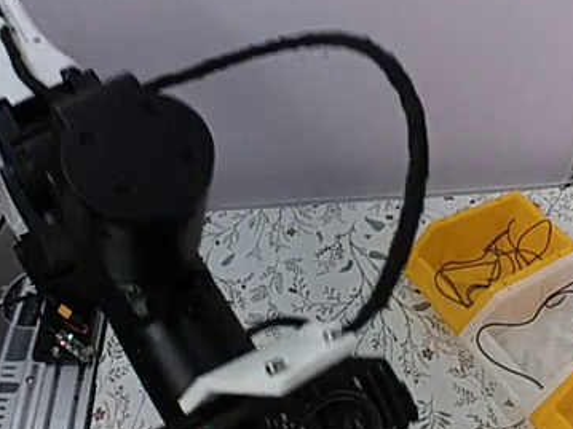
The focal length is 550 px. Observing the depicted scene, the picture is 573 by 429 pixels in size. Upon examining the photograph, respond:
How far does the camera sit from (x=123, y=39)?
2.177ft

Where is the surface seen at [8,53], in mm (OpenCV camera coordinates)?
(-169, -92, 289)

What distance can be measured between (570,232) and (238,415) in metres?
0.652

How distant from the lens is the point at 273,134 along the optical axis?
769 millimetres

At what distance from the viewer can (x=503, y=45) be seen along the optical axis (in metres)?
0.680

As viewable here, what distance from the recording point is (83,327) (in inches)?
23.74

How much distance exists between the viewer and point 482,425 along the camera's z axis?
1.650ft

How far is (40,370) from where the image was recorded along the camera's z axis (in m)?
0.574

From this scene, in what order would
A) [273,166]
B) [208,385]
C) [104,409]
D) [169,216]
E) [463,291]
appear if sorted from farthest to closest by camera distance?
[273,166]
[463,291]
[104,409]
[208,385]
[169,216]

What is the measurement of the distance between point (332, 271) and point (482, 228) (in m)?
0.197

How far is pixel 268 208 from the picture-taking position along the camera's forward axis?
0.774m

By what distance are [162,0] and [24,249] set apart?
1.107ft

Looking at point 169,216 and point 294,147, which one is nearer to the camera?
point 169,216

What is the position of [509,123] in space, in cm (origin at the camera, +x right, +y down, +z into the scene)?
(33.7, -13.7, 76.7)

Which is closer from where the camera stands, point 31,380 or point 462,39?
point 31,380

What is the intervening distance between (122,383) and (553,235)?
0.528 m

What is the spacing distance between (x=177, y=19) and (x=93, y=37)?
0.385ft

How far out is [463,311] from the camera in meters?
0.558

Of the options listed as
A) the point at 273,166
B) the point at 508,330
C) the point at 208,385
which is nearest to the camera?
the point at 208,385

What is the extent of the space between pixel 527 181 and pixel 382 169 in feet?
0.844

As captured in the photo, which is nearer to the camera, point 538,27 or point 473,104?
point 538,27

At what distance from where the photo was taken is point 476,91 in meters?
0.729

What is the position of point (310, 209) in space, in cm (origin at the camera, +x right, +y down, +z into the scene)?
(3.4, -0.7, 76.8)
